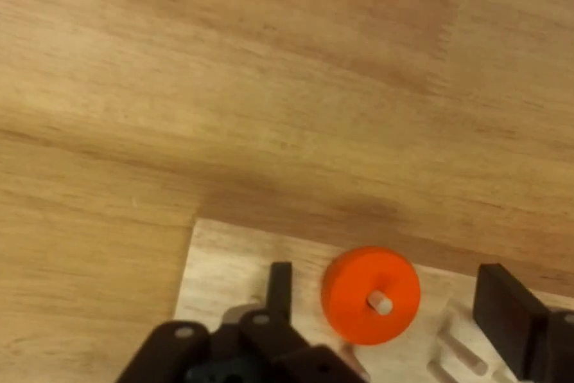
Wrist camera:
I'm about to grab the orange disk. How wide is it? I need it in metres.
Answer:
Around 0.036 metres.
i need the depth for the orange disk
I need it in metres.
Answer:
Around 0.162 metres.
